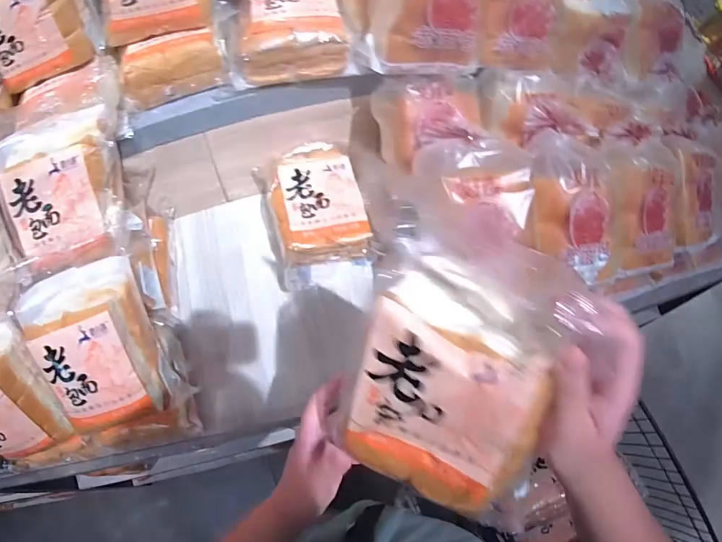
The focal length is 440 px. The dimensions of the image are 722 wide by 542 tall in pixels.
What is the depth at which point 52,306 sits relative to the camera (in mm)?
466

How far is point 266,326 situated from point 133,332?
0.807 feet

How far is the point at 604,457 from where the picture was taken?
254 millimetres

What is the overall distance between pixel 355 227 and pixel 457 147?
23.2 centimetres

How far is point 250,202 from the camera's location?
2.601 feet

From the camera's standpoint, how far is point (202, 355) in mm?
674

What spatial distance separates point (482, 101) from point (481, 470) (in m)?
0.500

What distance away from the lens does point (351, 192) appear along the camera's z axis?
70.6 centimetres

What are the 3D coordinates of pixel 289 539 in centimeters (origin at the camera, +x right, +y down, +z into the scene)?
(-7.3, 25.7, 36.7)

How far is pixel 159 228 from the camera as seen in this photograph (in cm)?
67.3

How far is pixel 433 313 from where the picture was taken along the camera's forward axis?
29.5 cm

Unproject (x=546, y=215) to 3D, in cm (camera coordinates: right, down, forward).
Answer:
(22.7, -7.4, 51.0)

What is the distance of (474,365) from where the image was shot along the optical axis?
252 mm

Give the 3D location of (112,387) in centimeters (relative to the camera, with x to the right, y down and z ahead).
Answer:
(-29.4, 12.7, 44.8)

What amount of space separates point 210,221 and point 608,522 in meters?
0.760

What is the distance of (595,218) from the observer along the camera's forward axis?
0.502 metres

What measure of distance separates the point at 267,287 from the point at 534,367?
0.550 m
